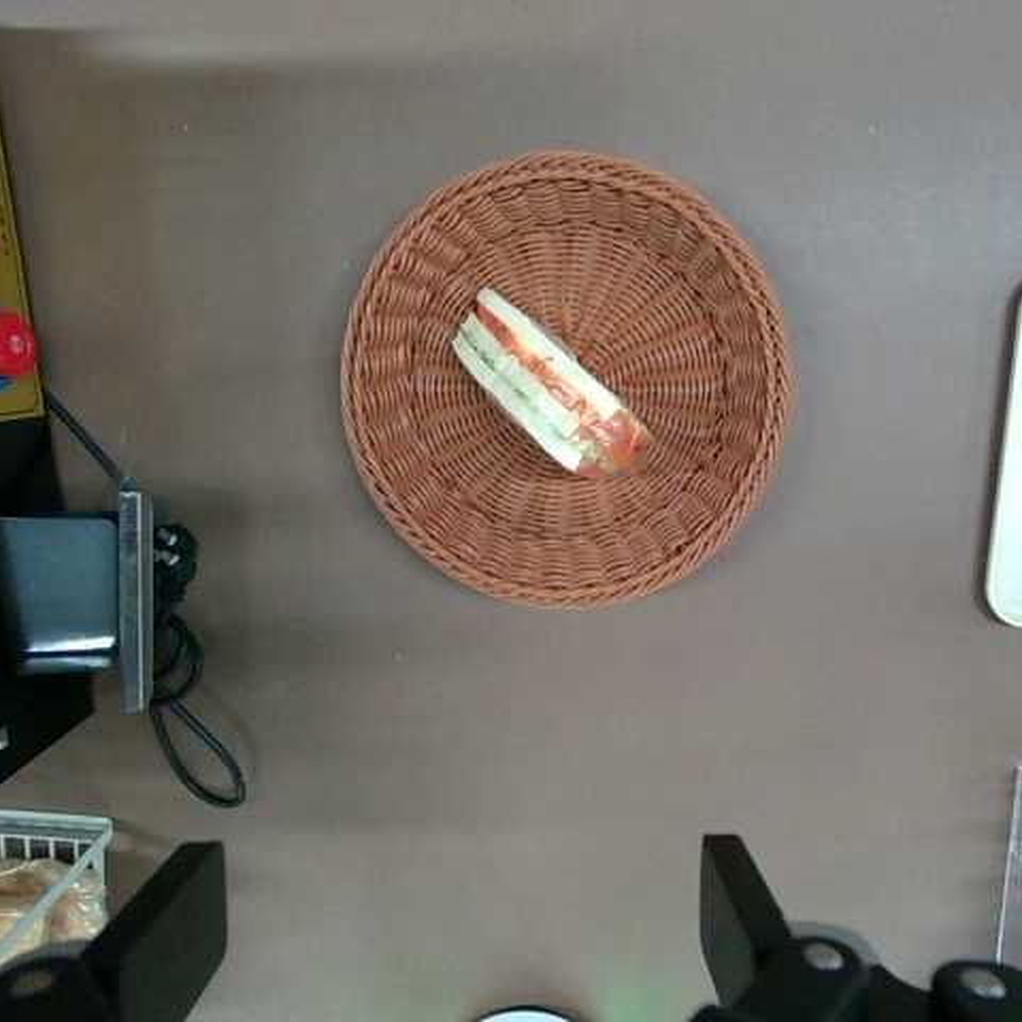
(1) If a spotlight crossed the photo starting at the right edge, would it light the basket at 697,503 before or after lighting the centre?
(A) before (B) after
Solution: A
(2) If a robot planned a grasp for the sandwich assuming it was the size of the basket at 697,503, would it overestimate or underestimate the object's width?
(A) underestimate (B) overestimate
Solution: B
(3) If both sat the same distance from one lamp, which of the sandwich or the basket at 697,503 would cast the larger shadow?
(A) the basket (B) the sandwich
Solution: A
